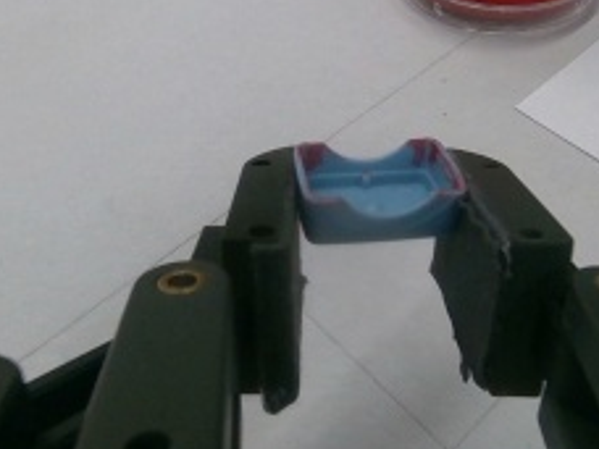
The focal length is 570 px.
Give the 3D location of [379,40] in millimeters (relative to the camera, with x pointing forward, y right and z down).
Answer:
(214, 30, -68)

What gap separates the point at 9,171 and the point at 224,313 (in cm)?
15.5

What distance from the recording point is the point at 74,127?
0.201 m

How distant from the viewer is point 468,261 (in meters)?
0.083

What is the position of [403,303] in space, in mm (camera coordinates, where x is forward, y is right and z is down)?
(151, 28, 21)

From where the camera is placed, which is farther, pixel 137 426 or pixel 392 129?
pixel 392 129

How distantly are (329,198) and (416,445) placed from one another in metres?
0.078

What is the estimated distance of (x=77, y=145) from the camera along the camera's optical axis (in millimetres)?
196

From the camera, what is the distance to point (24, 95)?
21.3 centimetres

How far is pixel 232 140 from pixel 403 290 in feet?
0.255

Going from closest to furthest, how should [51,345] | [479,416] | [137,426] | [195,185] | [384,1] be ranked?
[137,426]
[479,416]
[51,345]
[195,185]
[384,1]

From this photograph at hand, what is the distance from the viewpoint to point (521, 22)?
0.207 metres

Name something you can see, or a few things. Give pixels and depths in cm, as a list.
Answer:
- small blue cap (377, 192): 8.4 cm

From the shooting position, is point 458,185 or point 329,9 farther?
point 329,9

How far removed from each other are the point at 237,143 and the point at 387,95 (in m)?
0.054

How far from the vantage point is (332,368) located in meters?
0.142

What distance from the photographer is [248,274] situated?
7.5 centimetres

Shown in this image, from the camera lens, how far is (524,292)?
72mm
